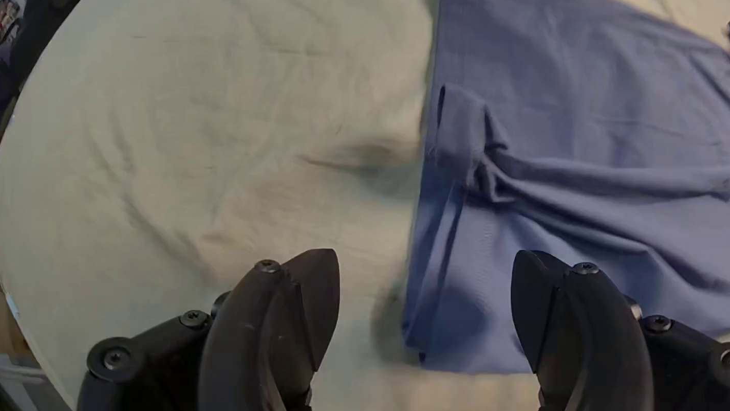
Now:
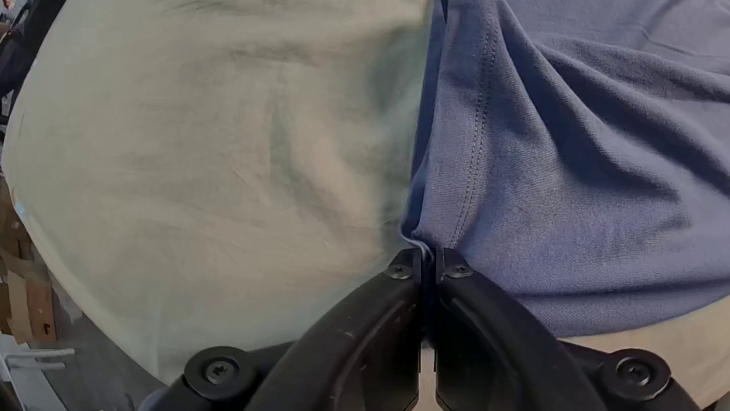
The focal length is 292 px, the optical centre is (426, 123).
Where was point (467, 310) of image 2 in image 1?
on the gripper
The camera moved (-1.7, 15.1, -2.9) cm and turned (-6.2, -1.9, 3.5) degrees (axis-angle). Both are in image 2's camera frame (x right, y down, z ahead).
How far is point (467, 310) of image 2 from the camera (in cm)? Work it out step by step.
In image 1: it moves with the camera, so can't triangulate
Estimated depth ≈ 6.8 cm
